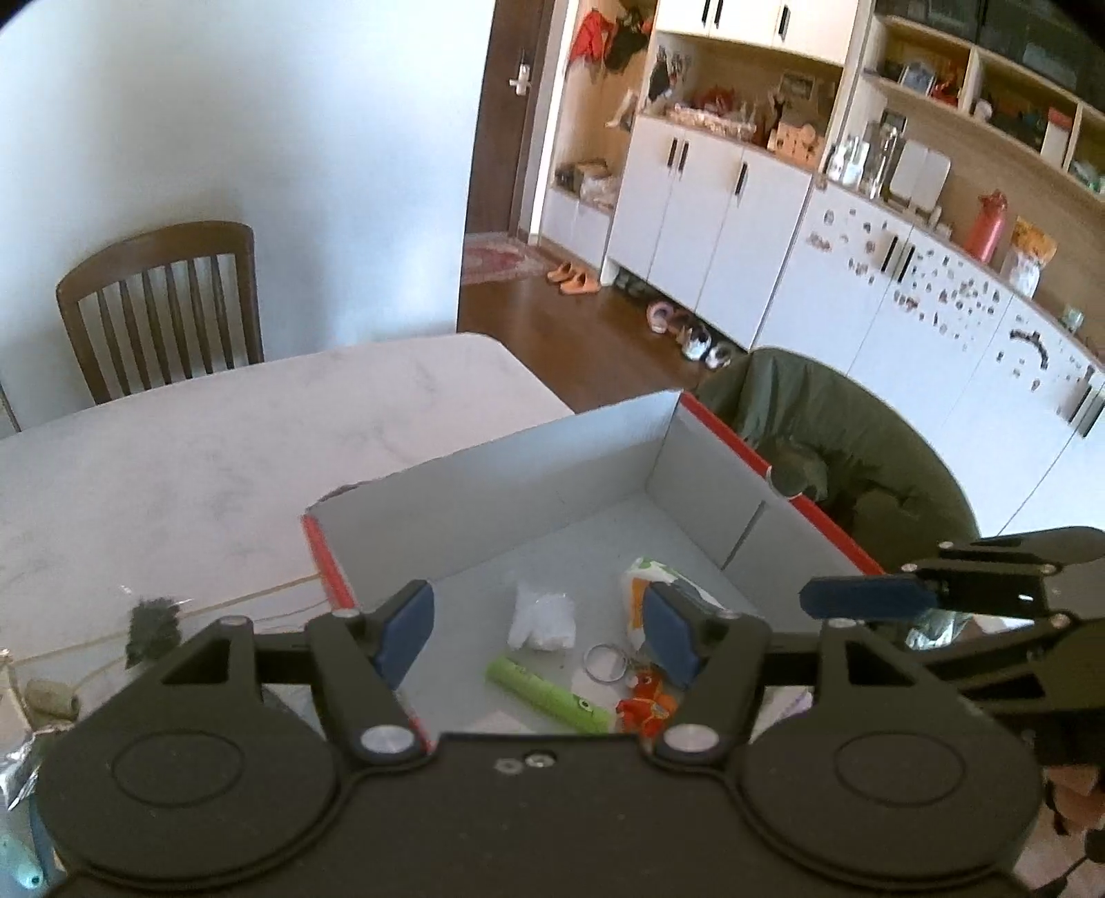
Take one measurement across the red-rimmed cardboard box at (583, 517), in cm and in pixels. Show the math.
Physical span ≈ 15.6 cm
Endpoints: (556, 420), (618, 643)
Span in pixels = √((618 - 556)² + (643 - 420)²) = 231 px
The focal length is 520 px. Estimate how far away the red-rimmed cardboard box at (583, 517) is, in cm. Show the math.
Distance = focal length · physical span / span in pixels = 520 · 15.6 / 231 = 35.1 cm
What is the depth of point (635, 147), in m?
2.06
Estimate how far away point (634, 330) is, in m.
2.33
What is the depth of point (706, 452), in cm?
36.8
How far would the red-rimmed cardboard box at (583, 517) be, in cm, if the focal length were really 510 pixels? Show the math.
Distance = focal length · physical span / span in pixels = 510 · 15.6 / 231 = 34.4 cm
